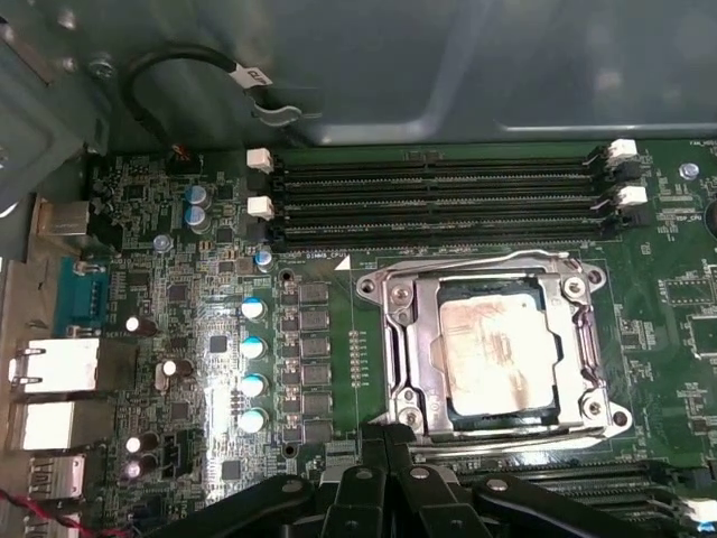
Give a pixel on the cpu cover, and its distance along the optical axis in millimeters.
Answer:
(407,337), 169 millimeters

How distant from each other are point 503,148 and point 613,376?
10.4 cm

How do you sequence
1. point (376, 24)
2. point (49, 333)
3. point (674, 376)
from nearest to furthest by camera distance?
1. point (376, 24)
2. point (49, 333)
3. point (674, 376)

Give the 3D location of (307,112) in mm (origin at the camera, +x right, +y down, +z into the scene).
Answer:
(-19, -64, 176)

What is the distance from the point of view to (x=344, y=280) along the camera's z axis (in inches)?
7.04

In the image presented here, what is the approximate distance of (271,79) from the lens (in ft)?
0.51

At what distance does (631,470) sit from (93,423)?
0.19m

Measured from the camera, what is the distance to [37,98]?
11.8 cm

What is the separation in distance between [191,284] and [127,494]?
0.258 ft

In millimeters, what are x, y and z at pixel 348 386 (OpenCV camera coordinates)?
(-3, 43, 170)

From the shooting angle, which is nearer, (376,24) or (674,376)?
(376,24)

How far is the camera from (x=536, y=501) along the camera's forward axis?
0.329ft

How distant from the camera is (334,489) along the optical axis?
4.35 inches

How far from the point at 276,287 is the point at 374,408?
0.198 ft

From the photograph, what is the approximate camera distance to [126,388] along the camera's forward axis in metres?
0.16

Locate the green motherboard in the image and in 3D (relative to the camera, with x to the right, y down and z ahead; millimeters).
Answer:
(346, 337), at (-4, 25, 174)

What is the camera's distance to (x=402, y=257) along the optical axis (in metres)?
0.18

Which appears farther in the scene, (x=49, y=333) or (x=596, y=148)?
(x=596, y=148)

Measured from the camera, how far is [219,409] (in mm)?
166
